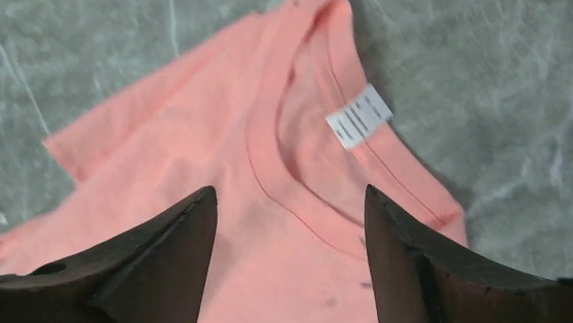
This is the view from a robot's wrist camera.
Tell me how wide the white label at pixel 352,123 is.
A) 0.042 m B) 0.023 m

B) 0.023 m

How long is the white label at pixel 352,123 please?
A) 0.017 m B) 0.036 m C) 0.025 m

B) 0.036 m

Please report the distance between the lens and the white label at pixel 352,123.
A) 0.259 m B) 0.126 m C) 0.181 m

A) 0.259 m

